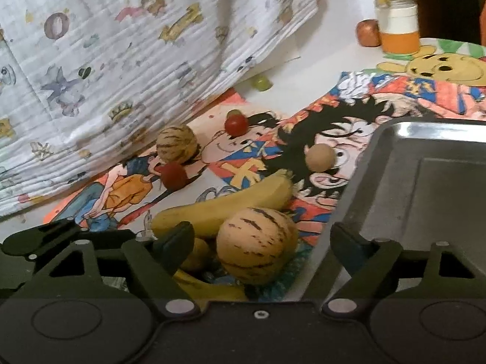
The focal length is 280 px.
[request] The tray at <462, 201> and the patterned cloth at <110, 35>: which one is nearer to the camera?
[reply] the tray
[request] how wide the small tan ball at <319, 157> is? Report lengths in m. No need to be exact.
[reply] 0.03m
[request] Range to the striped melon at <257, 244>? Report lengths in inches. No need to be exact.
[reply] 6in
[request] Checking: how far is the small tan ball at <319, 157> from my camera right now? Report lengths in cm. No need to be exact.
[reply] 25cm
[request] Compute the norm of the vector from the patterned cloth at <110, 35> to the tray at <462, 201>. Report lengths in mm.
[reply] 411mm
